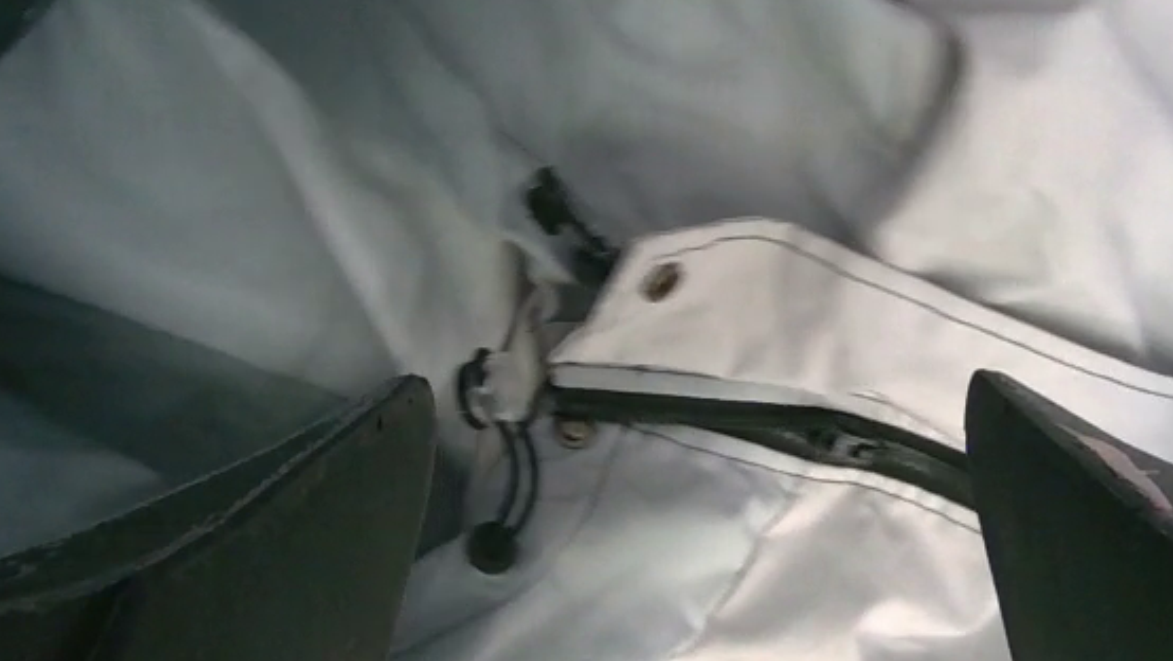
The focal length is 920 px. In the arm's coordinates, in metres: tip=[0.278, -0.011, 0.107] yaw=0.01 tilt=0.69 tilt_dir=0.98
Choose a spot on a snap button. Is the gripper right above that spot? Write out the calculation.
Snap button: at (659, 280)
Going straight down, the gripper lands at: (553, 255)
Gap right in the picture ~ 0.025 m
Gap up in the picture ~ -0.008 m
Picture right, in the arm's axes = (cos(yaw), sin(yaw)) = (cos(0.01), sin(0.01)) = (1.000, 0.010)
Picture up, in the arm's axes = (-sin(yaw), cos(yaw)) = (-0.010, 1.000)
Move = gap right * picture right + gap up * picture up = 0.025 * (1.000, 0.010) + (-0.008) * (-0.010, 1.000) = (0.025, -0.008) m
Target = tip + move = (0.278, -0.011) + (0.025, -0.008) = (0.303, -0.019) m
Length of the move = sqrt(0.025**2 + (-0.008)**2) = 0.026 m
Lined up (within 0.02 m)? 0.026 >= 0.02, so no
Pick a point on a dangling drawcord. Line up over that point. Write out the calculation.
Dangling drawcord: at (492, 551)
Going straight down, the gripper lands at: (553, 255)
Gap right in the picture ~ -0.023 m
Gap up in the picture ~ -0.075 m
Picture right, in the arm's axes = (cos(yaw), sin(yaw)) = (cos(0.01), sin(0.01)) = (1.000, 0.010)
Picture up, in the arm's axes = (-sin(yaw), cos(yaw)) = (-0.010, 1.000)
Move = gap right * picture right + gap up * picture up = -0.023 * (1.000, 0.010) + (-0.075) * (-0.010, 1.000) = (-0.022, -0.075) m
Target = tip + move = (0.278, -0.011) + (-0.022, -0.075) = (0.256, -0.086) m
Length of the move = sqrt((-0.022)**2 + (-0.075)**2) = 0.078 m
Lined up before moving (within 0.02 m)? 0.078 >= 0.02, so no
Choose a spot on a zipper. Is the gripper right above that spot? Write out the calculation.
Zipper: at (814, 435)
Going straight down, the gripper lands at: (553, 255)
Gap right in the picture ~ 0.069 m
Gap up in the picture ~ -0.061 m
Picture right, in the arm's axes = (cos(yaw), sin(yaw)) = (cos(0.01), sin(0.01)) = (1.000, 0.010)
Picture up, in the arm's axes = (-sin(yaw), cos(yaw)) = (-0.010, 1.000)
Move = gap right * picture right + gap up * picture up = 0.069 * (1.000, 0.010) + (-0.061) * (-0.010, 1.000) = (0.070, -0.060) m
Target = tip + move = (0.278, -0.011) + (0.070, -0.060) = (0.348, -0.071) m
Length of the move = sqrt(0.070**2 + (-0.060)**2) = 0.092 m
Lined up (within 0.02 m)? 0.092 >= 0.02, so no
